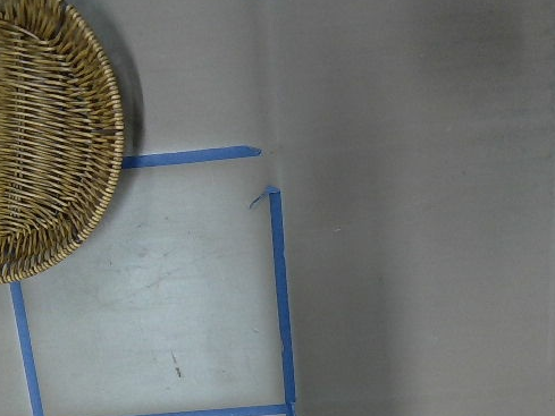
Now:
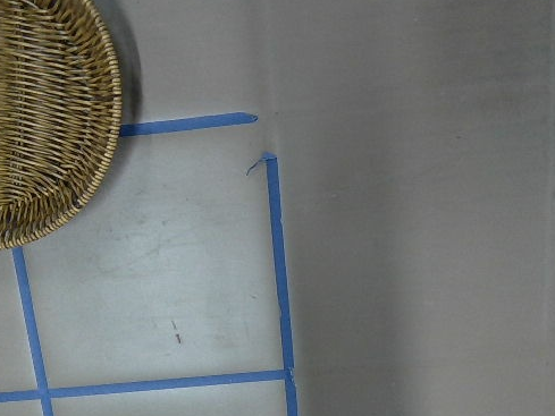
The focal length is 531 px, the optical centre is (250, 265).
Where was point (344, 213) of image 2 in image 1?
[348, 248]
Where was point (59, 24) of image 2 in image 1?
[60, 55]
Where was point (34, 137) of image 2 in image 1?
[33, 169]
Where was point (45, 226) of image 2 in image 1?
[44, 260]
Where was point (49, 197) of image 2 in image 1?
[48, 230]
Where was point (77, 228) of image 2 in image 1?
[76, 260]
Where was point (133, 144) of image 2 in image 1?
[134, 176]
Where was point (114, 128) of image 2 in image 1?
[115, 163]
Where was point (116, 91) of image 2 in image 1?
[118, 125]
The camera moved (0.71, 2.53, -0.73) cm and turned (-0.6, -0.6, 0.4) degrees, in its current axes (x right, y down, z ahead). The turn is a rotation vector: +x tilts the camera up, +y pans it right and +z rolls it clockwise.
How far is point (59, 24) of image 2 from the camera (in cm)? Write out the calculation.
Match in image 1: (60, 55)
Lens distortion: small
With the camera's turn undone = (60, 55) rotated by (0.6, 0.6, -0.4) degrees = (64, 51)
Disparity in y = 51 - 24 = 27 px
Pixels from centre = 51 - 265 = -214 px
Depth = (focal length * move down - pixels from centre * move ahead) / disparity = (531 * 2.53 - (-214) * (-0.73)) / 27 = (1343.43 - 156.22) / 27 = 1187.21 / 27 = 44.0 cm
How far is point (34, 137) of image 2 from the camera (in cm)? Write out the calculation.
Match in image 1: (33, 169)
Lens distortion: small
With the camera's turn undone = (33, 169) rotated by (0.6, 0.6, -0.4) degrees = (38, 165)
Disparity in y = 165 - 137 = 28 px
Pixels from centre = 165 - 265 = -100 px
Depth = (focal length * move down - pixels from centre * move ahead) / disparity = (531 * 2.53 - (-100) * (-0.73)) / 28 = (1343.43 - 73) / 28 = 1270.43 / 28 = 45.4 cm
